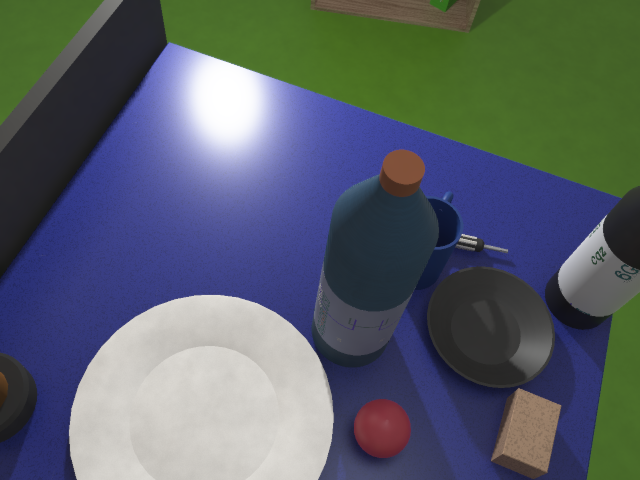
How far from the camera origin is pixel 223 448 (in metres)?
0.647

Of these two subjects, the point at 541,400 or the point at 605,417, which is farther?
the point at 605,417

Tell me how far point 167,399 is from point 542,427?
38.2cm

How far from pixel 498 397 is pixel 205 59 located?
589 millimetres

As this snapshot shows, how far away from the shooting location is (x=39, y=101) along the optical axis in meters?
0.698

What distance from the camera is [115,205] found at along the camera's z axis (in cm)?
77.9

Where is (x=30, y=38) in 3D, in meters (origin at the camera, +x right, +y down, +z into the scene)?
(-0.922, -0.642, 2.059)

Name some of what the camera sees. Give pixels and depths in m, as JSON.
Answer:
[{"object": "screwdriver", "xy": [475, 244], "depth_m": 0.774}, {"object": "ball", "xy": [382, 428], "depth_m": 0.618}]

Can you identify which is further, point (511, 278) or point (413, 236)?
point (511, 278)

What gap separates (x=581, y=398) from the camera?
70.7 centimetres

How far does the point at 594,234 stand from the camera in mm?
656

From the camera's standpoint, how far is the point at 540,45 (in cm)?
222.9

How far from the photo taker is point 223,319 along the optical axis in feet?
2.318

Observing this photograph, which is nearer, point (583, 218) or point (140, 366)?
point (140, 366)

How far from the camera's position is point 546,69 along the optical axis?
2175 mm

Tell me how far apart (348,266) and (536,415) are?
0.286 meters

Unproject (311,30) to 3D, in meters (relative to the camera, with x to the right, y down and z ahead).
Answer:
(-0.029, -0.705, 2.177)

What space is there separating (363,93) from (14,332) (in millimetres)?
1549
